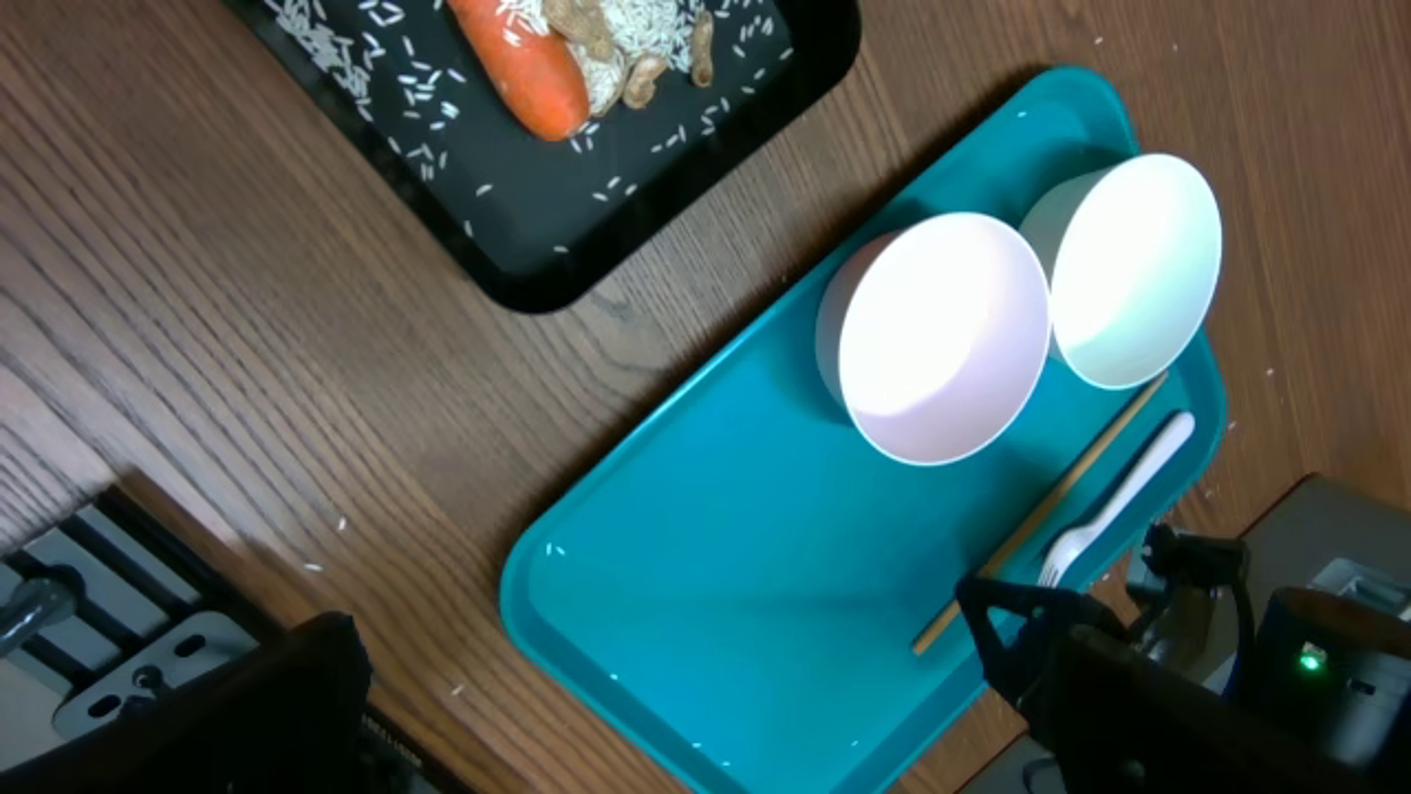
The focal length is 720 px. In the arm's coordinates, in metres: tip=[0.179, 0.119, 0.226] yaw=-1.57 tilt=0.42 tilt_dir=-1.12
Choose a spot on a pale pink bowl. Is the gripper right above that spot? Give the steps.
Pale pink bowl: at (933, 316)
Where the gripper would land: (499, 333)
Gap right in the picture: about 0.214 m
Gap up in the picture: about -0.002 m
Picture right, in the arm's axes = (cos(yaw), sin(yaw)) = (cos(-1.57), sin(-1.57)) = (0.001, -1.000)
Picture up, in the arm's axes = (-sin(yaw), cos(yaw)) = (1.000, 0.001)
Move = gap right * picture right + gap up * picture up = 0.214 * (0.001, -1.000) + (-0.002) * (1.000, 0.001) = (-0.002, -0.214) m
Goal = tip + move = (0.179, 0.119) + (-0.002, -0.214) = (0.177, -0.095) m
Distance to move = sqrt((-0.002)^2 + (-0.214)^2) = 0.214 m
Lined up (within 0.02 m)? 0.214 >= 0.02, so no
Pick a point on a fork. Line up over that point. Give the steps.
Fork: at (1070, 543)
Where the gripper would land: (499, 333)
Gap right in the picture: about 0.347 m
Gap up in the picture: about -0.159 m
Picture right, in the arm's axes = (cos(yaw), sin(yaw)) = (cos(-1.57), sin(-1.57)) = (0.001, -1.000)
Picture up, in the arm's axes = (-sin(yaw), cos(yaw)) = (1.000, 0.001)
Move = gap right * picture right + gap up * picture up = 0.347 * (0.001, -1.000) + (-0.159) * (1.000, 0.001) = (-0.159, -0.347) m
Goal = tip + move = (0.179, 0.119) + (-0.159, -0.347) = (0.020, -0.228) m
Distance to move = sqrt((-0.159)^2 + (-0.347)^2) = 0.382 m
Already lined up (within 0.02 m)? 0.382 >= 0.02, so no
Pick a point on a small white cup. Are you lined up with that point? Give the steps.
Small white cup: at (1118, 230)
Where the gripper would land: (499, 333)
Gap right in the picture: about 0.327 m
Gap up in the picture: about 0.041 m
Picture right, in the arm's axes = (cos(yaw), sin(yaw)) = (cos(-1.57), sin(-1.57)) = (0.001, -1.000)
Picture up, in the arm's axes = (-sin(yaw), cos(yaw)) = (1.000, 0.001)
Move = gap right * picture right + gap up * picture up = 0.327 * (0.001, -1.000) + 0.041 * (1.000, 0.001) = (0.041, -0.327) m
Goal = tip + move = (0.179, 0.119) + (0.041, -0.327) = (0.220, -0.208) m
Distance to move = sqrt(0.041^2 + (-0.327)^2) = 0.330 m
Lined up (within 0.02 m)? 0.330 >= 0.02, so no
